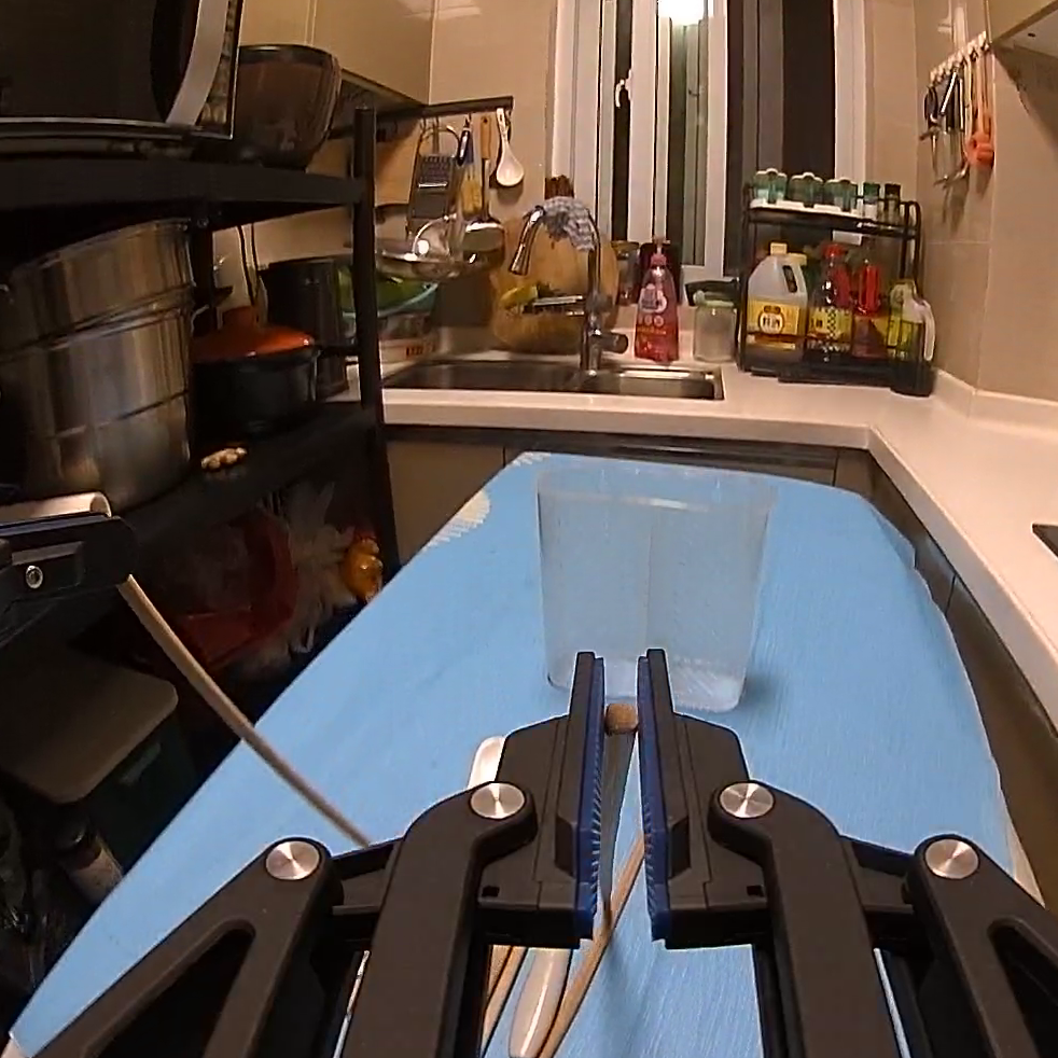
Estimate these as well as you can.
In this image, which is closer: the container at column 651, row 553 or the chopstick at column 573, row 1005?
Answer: The chopstick.
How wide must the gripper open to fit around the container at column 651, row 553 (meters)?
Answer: About 0.146 meters.
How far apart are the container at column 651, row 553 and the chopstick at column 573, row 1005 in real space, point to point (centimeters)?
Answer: About 27.4 centimeters.
